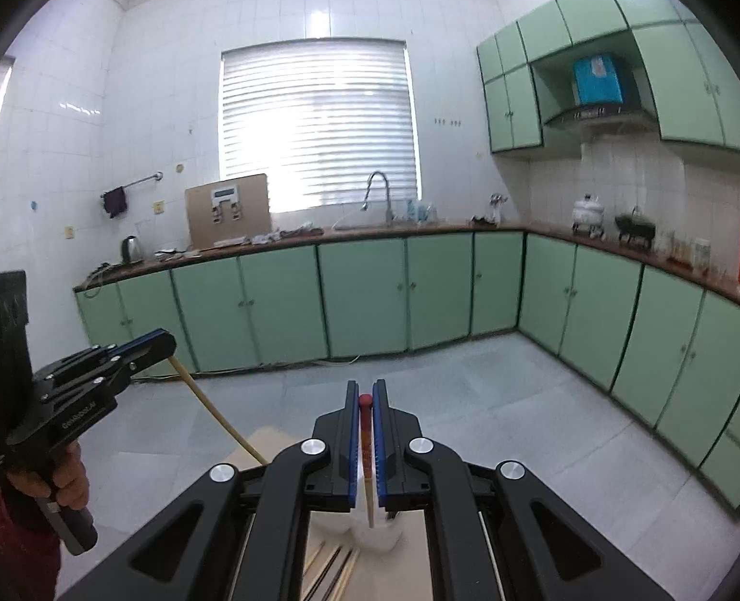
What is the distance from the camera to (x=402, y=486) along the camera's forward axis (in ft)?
0.20

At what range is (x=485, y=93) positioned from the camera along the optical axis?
1.94 m

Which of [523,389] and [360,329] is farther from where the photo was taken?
[360,329]

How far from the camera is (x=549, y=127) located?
1.46 meters

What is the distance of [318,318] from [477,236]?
1093mm

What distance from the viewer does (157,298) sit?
1.44 m

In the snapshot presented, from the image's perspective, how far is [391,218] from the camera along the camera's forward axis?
200.0cm

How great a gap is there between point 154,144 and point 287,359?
1930 mm

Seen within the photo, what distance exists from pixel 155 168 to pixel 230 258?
1.15m

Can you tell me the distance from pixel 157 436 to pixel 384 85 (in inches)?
107.41

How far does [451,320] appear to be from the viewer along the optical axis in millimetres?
1857

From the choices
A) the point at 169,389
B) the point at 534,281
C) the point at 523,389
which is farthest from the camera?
the point at 534,281

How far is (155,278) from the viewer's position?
1404 millimetres

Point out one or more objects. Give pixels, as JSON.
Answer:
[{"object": "red-ended chopstick", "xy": [366, 446]}, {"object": "beige table", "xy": [403, 571]}]

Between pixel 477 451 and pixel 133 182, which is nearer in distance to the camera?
pixel 477 451

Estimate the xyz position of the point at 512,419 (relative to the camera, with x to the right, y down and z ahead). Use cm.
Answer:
(67.6, 55.2, 120.1)

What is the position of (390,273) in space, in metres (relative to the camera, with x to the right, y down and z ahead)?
(0.115, -0.153, 1.661)

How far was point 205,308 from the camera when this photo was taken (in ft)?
5.00
